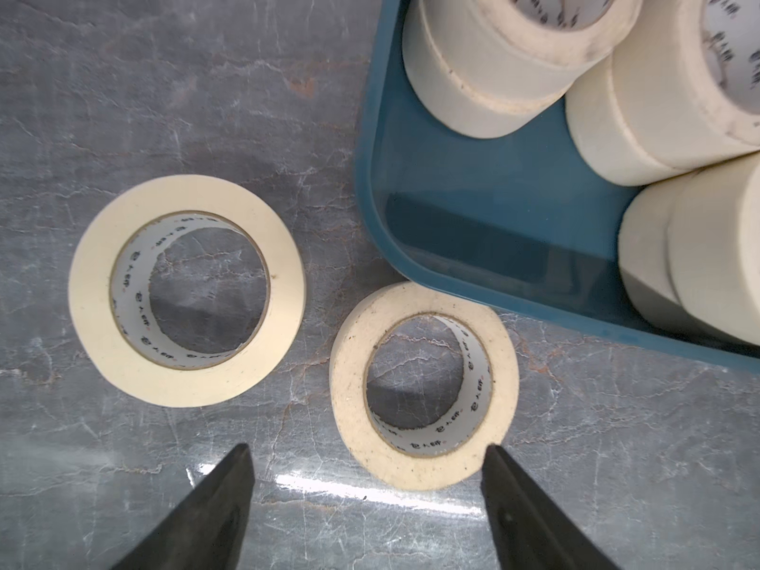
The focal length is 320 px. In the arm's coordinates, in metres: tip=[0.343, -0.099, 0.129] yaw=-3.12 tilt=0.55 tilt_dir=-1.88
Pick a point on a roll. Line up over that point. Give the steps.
Roll: at (167, 375)
Spot straight below the gripper: (334, 386)
Error right in the image ≈ -0.087 m
Error up in the image ≈ 0.010 m
Image right, in the arm's axes = (cos(yaw), sin(yaw)) = (cos(-3.12), sin(-3.12)) = (-1.000, -0.022)
Image up, in the arm's axes = (-sin(yaw), cos(yaw)) = (0.022, -1.000)
Move = error right × image right + error up × image up = -0.087 × (-1.000, -0.022) + 0.010 × (0.022, -1.000) = (0.087, -0.008) m
Target = tip + move = (0.343, -0.099) + (0.087, -0.008) = (0.430, -0.107) m
Distance to move = √(0.087² + (-0.008)²) = 0.087 m
Lined up before the move (within 0.02 m)? 0.087 ≥ 0.02, so no
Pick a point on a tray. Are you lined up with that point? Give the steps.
Tray: at (494, 218)
Spot straight below the gripper: (334, 386)
Error right in the image ≈ 0.119 m
Error up in the image ≈ 0.100 m
Image right, in the arm's axes = (cos(yaw), sin(yaw)) = (cos(-3.12), sin(-3.12)) = (-1.000, -0.022)
Image up, in the arm's axes = (-sin(yaw), cos(yaw)) = (0.022, -1.000)
Move = error right × image right + error up × image up = 0.119 × (-1.000, -0.022) + 0.100 × (0.022, -1.000) = (-0.117, -0.103) m
Target = tip + move = (0.343, -0.099) + (-0.117, -0.103) = (0.226, -0.202) m
Distance to move = √((-0.117)² + (-0.103)²) = 0.156 m
Lined up (within 0.02 m)? 0.156 ≥ 0.02, so no
